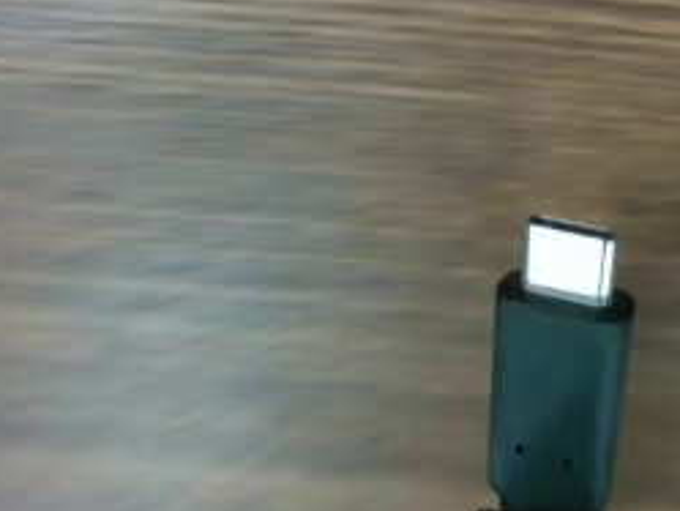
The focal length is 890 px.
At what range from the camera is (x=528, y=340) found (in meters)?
0.078

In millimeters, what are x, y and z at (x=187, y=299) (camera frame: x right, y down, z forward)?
(-15, 5, 100)

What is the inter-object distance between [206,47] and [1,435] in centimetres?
5.7

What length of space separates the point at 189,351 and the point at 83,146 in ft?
0.081

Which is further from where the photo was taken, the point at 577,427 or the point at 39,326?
the point at 39,326

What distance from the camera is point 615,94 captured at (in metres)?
0.078

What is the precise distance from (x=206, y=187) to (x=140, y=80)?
12mm

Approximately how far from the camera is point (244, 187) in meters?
0.092

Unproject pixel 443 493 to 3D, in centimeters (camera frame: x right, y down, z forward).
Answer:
(1.2, 2.8, 10.4)

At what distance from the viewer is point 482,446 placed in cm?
9.9

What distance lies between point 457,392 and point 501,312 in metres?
0.020

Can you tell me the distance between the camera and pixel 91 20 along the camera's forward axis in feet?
0.289

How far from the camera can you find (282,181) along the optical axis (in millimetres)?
91

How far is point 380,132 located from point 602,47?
2.2 centimetres

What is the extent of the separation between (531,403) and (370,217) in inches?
0.96

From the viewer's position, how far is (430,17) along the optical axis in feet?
0.260

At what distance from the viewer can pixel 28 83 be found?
3.65 inches

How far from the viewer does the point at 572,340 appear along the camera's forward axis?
7.6cm

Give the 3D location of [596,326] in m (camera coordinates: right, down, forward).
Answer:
(0.022, 0.006, 0.075)

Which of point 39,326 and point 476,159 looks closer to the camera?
point 476,159
